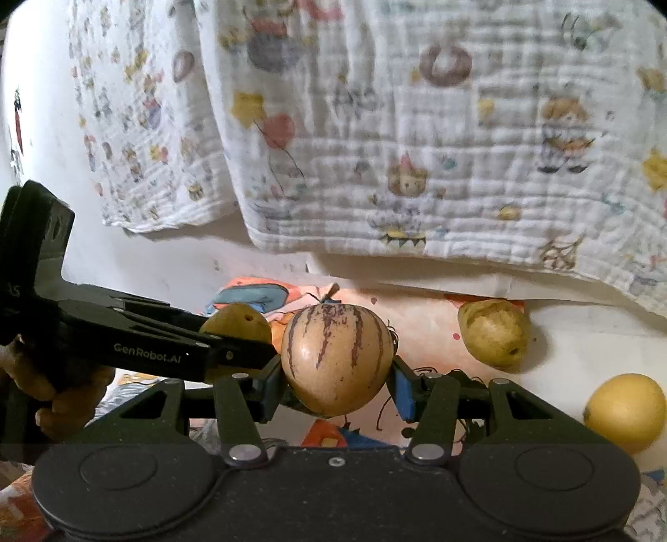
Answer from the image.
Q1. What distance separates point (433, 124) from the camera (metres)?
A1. 0.187

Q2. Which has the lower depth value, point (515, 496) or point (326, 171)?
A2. point (515, 496)

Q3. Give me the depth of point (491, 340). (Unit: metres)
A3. 0.203

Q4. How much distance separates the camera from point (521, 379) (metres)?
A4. 0.206

